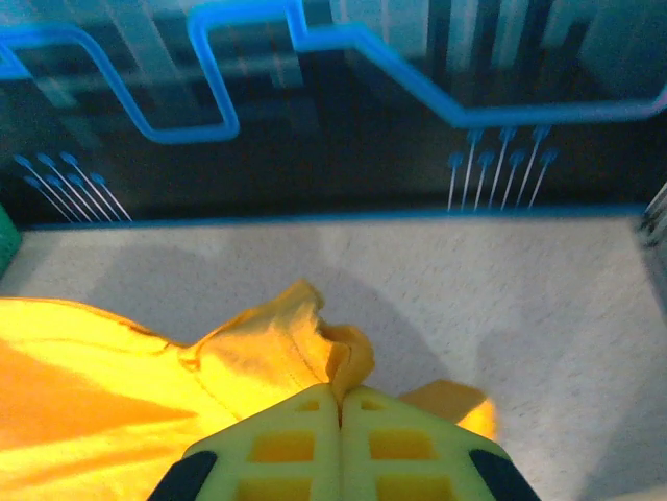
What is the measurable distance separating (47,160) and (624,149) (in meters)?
0.74

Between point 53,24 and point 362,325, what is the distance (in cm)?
45.4

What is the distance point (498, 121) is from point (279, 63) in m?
0.25

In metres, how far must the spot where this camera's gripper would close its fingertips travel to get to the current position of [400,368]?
0.39

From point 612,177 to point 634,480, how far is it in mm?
341

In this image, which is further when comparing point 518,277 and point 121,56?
point 518,277

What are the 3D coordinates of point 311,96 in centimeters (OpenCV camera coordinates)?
(-2.6, -17.4, 44.9)

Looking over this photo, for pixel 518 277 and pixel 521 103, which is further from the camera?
pixel 518 277

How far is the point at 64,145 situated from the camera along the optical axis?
0.54 metres

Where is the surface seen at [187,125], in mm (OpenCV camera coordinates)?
(-181, -157, 496)

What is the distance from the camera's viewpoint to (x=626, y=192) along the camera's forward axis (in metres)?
0.53

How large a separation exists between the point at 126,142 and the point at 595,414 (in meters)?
0.63

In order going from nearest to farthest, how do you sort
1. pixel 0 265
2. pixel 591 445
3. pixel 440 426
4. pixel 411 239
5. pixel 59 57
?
pixel 440 426
pixel 591 445
pixel 59 57
pixel 411 239
pixel 0 265

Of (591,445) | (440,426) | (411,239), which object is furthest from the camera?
(411,239)

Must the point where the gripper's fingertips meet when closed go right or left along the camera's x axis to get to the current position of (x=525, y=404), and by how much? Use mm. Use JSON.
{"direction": "right", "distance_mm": 197}

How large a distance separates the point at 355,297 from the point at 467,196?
0.21 meters

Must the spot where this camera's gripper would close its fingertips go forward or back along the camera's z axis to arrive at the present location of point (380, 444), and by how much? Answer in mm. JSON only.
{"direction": "back", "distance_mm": 22}

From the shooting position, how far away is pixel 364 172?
0.54 meters

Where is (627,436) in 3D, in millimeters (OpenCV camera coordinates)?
(285, 177, 393)

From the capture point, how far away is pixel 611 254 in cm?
50.1

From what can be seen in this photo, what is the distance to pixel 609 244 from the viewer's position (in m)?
0.51

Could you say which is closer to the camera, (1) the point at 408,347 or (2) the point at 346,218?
(1) the point at 408,347

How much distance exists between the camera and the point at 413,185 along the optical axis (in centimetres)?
55.1

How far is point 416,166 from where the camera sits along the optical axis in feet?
1.72

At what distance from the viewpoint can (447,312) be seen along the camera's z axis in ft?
1.61

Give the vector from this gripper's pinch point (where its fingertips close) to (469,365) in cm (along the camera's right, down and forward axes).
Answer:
(14.8, 8.9, 35.9)

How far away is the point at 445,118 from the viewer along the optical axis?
45.9cm
